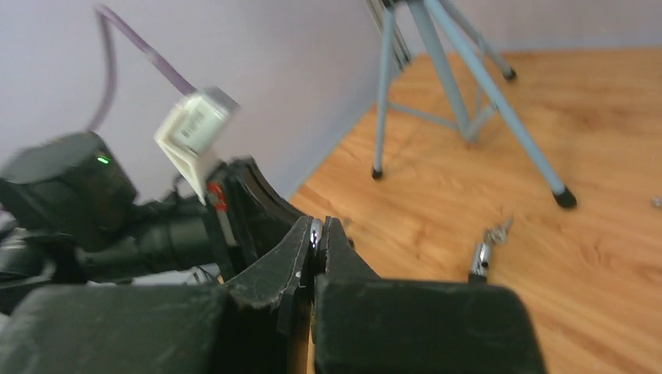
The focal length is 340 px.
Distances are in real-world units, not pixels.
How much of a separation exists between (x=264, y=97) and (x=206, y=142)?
521mm

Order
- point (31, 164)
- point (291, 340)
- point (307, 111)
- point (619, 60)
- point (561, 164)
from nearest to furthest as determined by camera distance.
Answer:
point (291, 340), point (31, 164), point (561, 164), point (619, 60), point (307, 111)

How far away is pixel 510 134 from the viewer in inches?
20.48

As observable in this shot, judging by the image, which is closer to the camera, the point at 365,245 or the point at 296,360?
the point at 296,360

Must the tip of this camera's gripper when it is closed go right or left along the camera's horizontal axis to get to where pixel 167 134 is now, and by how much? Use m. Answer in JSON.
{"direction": "left", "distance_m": 0.098}

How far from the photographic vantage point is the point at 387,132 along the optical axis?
0.695 metres

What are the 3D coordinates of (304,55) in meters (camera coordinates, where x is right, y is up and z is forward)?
(-0.052, 0.287, 0.742)

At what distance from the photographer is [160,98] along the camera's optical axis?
0.609 meters

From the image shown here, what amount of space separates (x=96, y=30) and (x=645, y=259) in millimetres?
786

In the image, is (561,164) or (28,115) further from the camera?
(28,115)

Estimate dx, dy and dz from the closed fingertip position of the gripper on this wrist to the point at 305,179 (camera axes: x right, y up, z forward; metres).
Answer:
(-0.045, 0.031, 0.634)

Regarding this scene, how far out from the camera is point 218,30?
0.630 meters

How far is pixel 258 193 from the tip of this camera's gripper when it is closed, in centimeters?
11.1

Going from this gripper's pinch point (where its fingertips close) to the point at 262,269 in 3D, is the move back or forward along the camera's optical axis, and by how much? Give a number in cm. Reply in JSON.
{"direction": "back", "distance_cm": 6.3}

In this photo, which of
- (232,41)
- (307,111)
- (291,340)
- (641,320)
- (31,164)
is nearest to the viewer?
(291,340)

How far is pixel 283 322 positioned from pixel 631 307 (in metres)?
0.401

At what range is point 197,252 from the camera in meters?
0.249

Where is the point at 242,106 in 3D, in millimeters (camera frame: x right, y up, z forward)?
(-177, 164, 696)

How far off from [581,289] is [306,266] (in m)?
0.379

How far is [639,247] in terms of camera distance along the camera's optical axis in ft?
1.117

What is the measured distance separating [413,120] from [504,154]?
0.211 m

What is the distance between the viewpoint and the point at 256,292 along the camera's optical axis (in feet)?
0.228

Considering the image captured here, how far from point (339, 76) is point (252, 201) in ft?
2.078

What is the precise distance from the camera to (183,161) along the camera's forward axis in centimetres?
22.5

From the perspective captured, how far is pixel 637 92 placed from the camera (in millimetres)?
449

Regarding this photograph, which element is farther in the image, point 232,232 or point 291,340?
point 232,232

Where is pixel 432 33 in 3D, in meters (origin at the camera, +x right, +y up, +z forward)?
(0.128, 0.184, 0.405)
